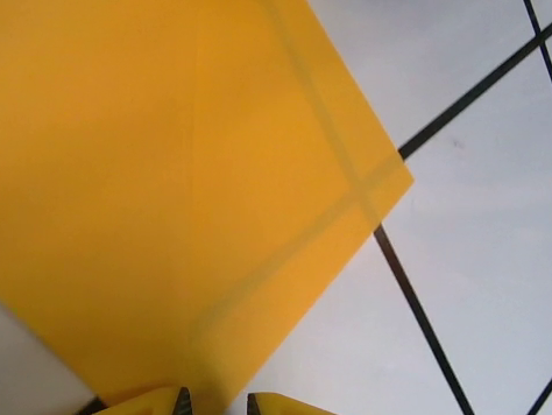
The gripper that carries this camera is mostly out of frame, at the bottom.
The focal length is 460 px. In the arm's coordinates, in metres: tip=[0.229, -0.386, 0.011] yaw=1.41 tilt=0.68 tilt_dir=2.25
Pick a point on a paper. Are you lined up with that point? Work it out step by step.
Paper: at (132, 161)
Going straight down, the gripper lands at: (207, 406)
Gap right in the image ~ -0.017 m
Gap up in the image ~ 0.051 m
Image right, in the arm's axes = (cos(yaw), sin(yaw)) = (cos(1.41), sin(1.41)) = (0.160, 0.987)
Image up, in the arm's axes = (-sin(yaw), cos(yaw)) = (-0.987, 0.160)
Move = gap right * image right + gap up * image up = -0.017 * (0.160, 0.987) + 0.051 * (-0.987, 0.160) = (-0.053, -0.009) m
New position = tip + move = (0.229, -0.386) + (-0.053, -0.009) = (0.176, -0.395) m
Length of the move = sqrt((-0.053)**2 + (-0.009)**2) = 0.054 m
Lined up (within 0.02 m)? 0.054 >= 0.02, so no
